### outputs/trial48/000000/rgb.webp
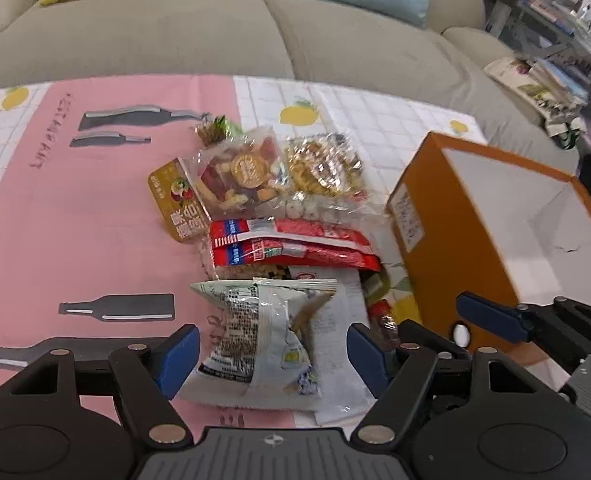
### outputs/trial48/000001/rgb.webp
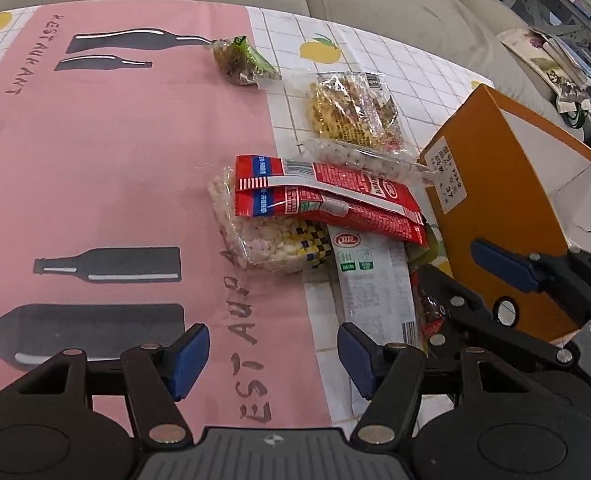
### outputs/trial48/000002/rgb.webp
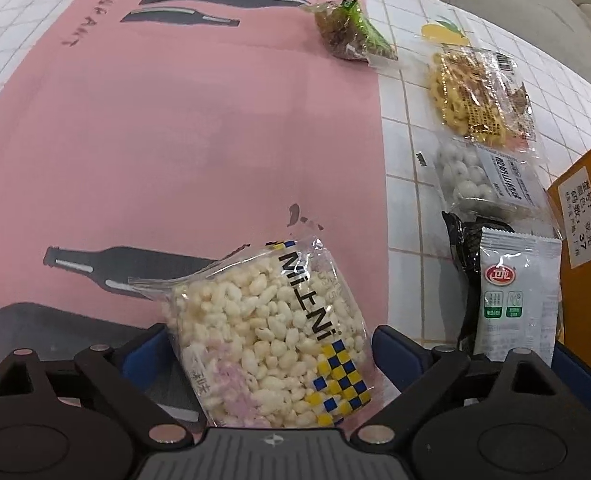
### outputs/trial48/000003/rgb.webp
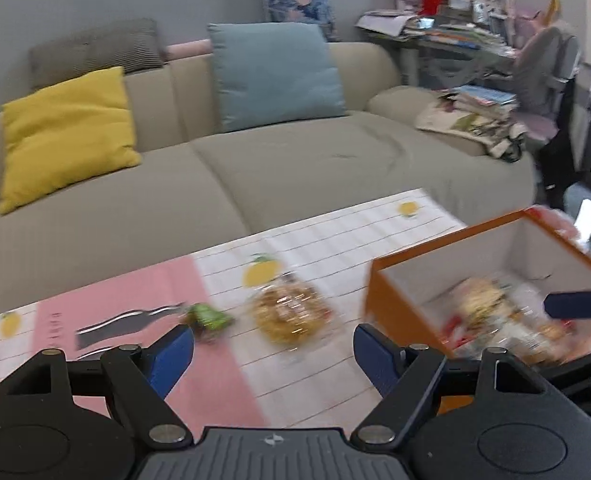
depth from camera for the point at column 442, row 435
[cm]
5.7

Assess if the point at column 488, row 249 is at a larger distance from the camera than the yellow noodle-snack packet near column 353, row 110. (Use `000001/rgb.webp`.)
no

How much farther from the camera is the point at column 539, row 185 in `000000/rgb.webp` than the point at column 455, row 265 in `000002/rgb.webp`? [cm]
21.4

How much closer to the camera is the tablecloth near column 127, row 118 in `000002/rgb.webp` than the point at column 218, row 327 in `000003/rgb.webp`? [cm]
23.1

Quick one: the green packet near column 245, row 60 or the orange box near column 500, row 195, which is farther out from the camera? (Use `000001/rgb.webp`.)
green packet

